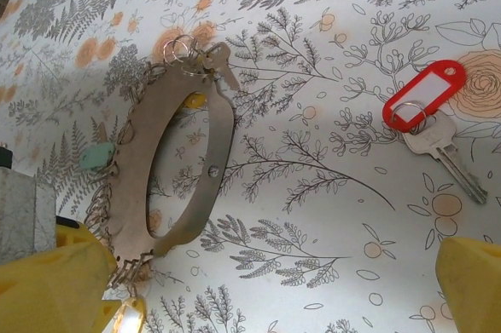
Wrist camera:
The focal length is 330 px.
Input: gripper has to go right for the red-headed key at column 442, row 77? True or false?
Output: true
Input: Give the horizontal offset in the image from the fingertips to the bare metal key at column 434, row 140. (in metres)
Output: 0.086 metres right
Input: Estimate the left/right move needed to align the gripper with the teal-headed key at column 96, row 157. (in metres)
Output: 0.162 metres left
Input: What is the depth gap between the gripper fingertips and the red-headed key at column 442, row 77, along the approach direction only? (in metres)
Output: 0.102 metres
